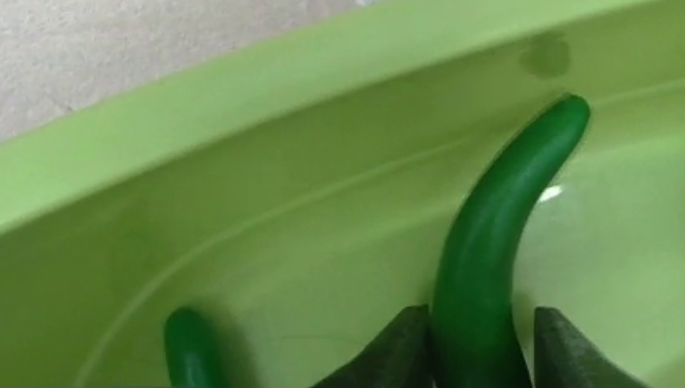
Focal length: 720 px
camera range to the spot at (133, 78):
0.157 meters
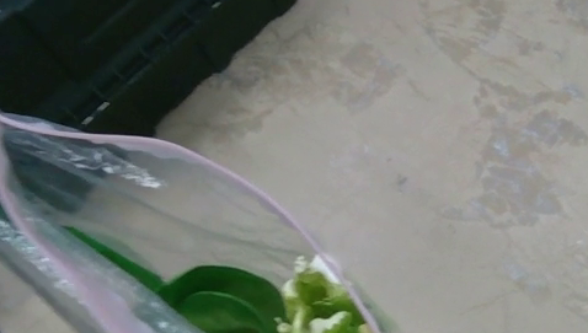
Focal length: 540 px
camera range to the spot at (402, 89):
0.591 meters
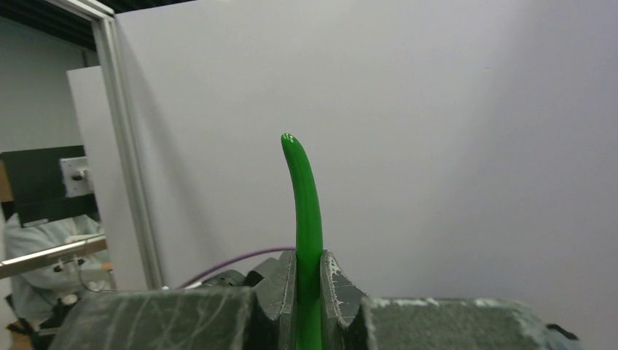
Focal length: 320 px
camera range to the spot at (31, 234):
1.360 meters
